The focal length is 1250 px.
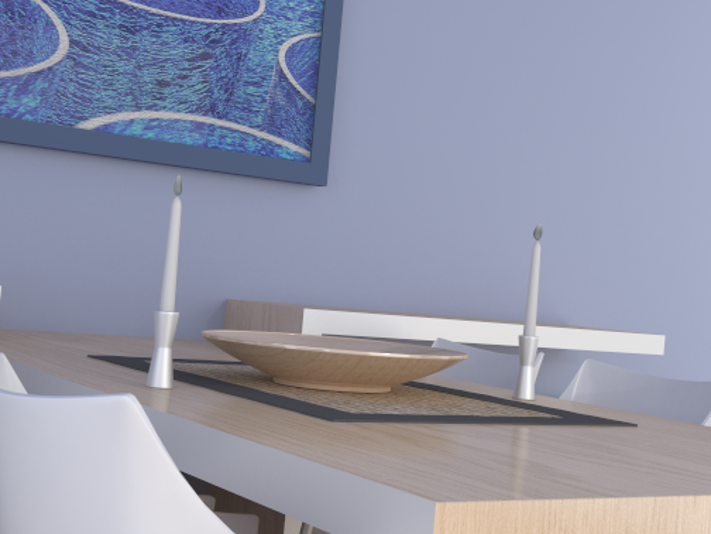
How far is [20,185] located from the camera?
3300 mm

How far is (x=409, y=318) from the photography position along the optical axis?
133 inches

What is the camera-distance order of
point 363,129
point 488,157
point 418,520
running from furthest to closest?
1. point 488,157
2. point 363,129
3. point 418,520

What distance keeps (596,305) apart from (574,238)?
10.2 inches

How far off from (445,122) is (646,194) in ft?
3.00

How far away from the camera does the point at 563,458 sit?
5.10 feet

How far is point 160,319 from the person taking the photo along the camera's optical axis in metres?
2.04

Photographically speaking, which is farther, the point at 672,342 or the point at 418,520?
the point at 672,342

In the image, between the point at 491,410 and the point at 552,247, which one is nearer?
the point at 491,410

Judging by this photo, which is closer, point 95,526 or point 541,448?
point 95,526

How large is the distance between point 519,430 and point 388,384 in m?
0.44

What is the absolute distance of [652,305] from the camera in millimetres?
4483

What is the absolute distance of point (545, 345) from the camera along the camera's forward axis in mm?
3637

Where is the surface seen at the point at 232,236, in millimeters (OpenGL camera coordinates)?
(-352, 87, -3615)

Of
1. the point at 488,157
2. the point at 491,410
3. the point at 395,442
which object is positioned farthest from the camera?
the point at 488,157

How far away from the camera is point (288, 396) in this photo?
205cm

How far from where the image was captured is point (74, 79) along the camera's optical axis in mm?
3292

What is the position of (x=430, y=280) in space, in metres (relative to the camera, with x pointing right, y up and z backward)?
(0.24, -0.04, -3.98)

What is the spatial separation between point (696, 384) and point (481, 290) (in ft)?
5.05

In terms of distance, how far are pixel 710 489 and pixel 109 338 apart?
2162 mm

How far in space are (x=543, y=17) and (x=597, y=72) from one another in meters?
0.29

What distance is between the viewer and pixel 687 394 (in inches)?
102

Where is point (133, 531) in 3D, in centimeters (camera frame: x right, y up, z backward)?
(-21, -25, -119)
